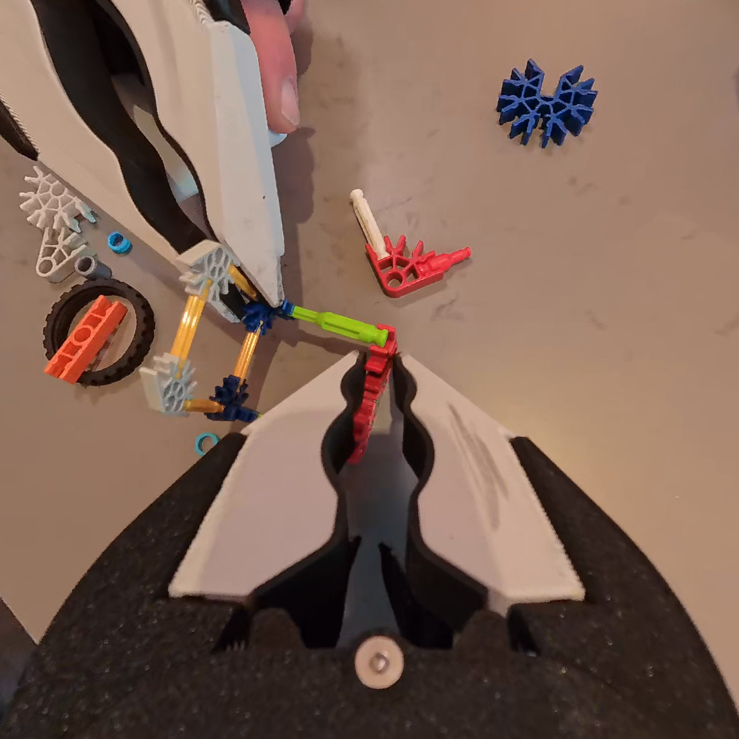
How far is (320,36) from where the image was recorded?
0.666 ft

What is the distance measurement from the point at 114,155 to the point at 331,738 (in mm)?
132

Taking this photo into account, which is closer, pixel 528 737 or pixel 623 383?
pixel 528 737

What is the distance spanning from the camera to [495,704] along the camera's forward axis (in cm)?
4.4

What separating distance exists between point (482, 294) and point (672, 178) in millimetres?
86

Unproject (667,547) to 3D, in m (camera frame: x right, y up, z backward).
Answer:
(0.100, -0.060, -0.129)

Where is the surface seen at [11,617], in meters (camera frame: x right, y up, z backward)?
(-0.203, -0.142, -0.230)

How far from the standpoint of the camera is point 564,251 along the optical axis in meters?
0.161

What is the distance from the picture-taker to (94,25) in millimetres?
125

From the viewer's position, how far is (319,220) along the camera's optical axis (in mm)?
179

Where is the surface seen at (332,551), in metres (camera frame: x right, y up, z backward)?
(-0.006, -0.031, -0.068)

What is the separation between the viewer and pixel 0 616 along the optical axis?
22.8 cm

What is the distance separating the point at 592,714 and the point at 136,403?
0.176 metres

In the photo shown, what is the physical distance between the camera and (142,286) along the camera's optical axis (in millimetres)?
183

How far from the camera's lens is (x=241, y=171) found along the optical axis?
10.8 centimetres

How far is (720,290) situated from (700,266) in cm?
1.1

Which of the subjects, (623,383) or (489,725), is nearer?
(489,725)

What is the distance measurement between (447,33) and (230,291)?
0.528ft

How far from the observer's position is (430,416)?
0.102 metres

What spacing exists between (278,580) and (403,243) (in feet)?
0.440
